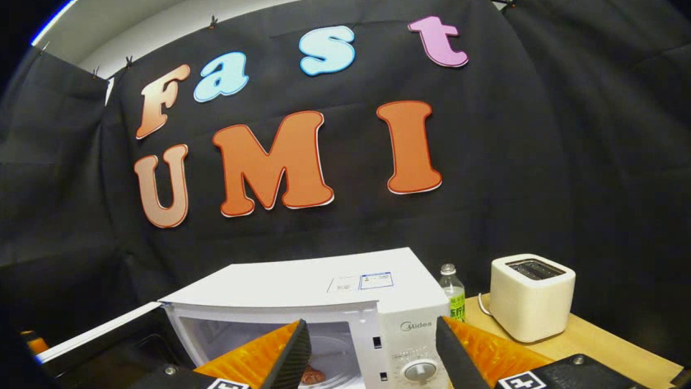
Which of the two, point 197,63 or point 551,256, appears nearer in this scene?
point 551,256

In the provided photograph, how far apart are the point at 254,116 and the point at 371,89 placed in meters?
0.393

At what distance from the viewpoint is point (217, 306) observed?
302 millimetres

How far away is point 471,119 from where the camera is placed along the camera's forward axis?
0.775 m

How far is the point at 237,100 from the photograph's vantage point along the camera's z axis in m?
0.819

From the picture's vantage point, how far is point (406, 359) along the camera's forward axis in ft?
0.801

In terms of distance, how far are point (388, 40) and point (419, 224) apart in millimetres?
739

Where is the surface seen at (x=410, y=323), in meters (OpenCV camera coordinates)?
(0.068, 0.158, 0.248)

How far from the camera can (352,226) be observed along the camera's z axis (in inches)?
30.71

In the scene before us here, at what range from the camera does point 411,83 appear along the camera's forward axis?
78.8 cm

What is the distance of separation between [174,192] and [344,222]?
0.637 m

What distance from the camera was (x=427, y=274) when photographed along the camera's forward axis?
352 millimetres

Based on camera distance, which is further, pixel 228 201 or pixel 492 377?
pixel 228 201

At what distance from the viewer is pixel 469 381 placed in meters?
0.074

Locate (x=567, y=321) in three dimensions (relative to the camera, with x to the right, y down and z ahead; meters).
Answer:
(0.500, 0.328, 0.373)

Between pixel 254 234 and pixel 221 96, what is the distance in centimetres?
57.3

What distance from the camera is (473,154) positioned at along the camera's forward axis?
0.772 meters

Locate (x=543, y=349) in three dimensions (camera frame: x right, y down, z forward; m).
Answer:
(0.383, 0.346, 0.325)

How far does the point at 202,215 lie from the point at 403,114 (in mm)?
765

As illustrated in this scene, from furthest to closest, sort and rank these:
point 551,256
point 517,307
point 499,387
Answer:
point 551,256 > point 517,307 > point 499,387

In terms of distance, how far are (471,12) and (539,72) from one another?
0.422 metres

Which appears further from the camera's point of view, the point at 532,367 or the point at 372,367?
the point at 372,367

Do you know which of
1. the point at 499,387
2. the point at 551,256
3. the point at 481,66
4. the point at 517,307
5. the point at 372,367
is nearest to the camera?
the point at 499,387
